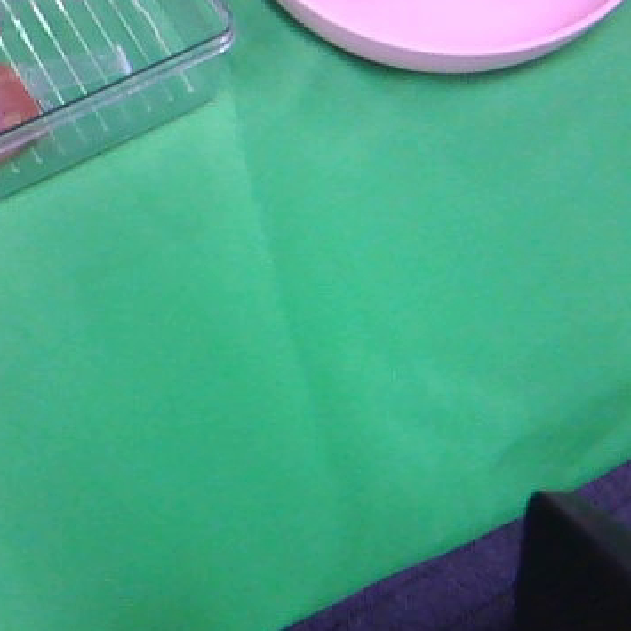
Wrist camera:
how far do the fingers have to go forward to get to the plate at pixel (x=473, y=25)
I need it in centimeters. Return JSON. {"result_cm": 34.2}
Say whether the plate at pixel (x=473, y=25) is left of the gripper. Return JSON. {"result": false}
